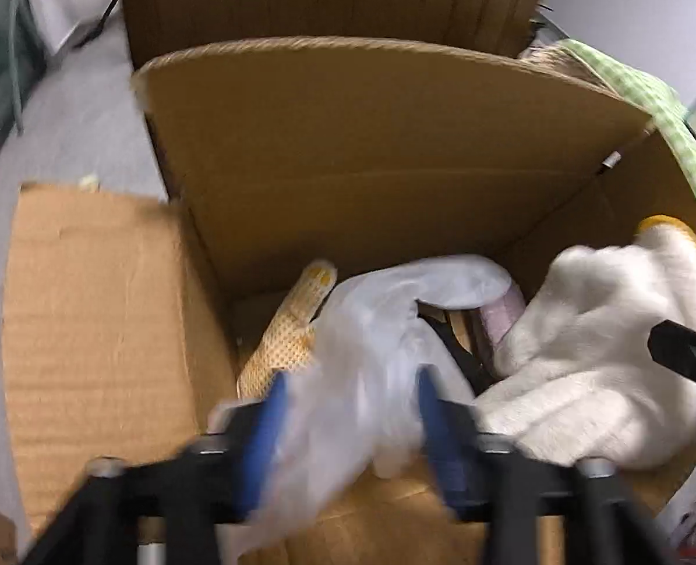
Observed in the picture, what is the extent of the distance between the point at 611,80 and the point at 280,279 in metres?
0.334

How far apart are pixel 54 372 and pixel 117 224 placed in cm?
7.2

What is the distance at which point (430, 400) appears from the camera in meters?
0.099

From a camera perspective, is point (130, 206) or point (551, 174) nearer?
point (130, 206)

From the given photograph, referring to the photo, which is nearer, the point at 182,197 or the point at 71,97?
the point at 182,197

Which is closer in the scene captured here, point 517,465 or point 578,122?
point 517,465

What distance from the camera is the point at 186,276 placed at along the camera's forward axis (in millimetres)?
163

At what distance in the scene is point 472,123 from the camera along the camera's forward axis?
6.52 inches

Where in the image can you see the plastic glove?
(371,338)

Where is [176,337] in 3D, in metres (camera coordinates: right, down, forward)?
(-0.075, 0.024, 0.142)

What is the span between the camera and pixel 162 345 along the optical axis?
13.5 centimetres

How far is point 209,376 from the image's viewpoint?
0.595ft

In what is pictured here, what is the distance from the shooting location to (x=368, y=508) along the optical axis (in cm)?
13.1

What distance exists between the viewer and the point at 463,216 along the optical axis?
270 millimetres

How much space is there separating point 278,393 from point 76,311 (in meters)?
0.090

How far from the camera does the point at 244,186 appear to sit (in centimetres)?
17.4

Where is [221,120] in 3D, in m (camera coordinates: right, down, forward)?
(-0.051, -0.066, 0.128)

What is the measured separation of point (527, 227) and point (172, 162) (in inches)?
12.50
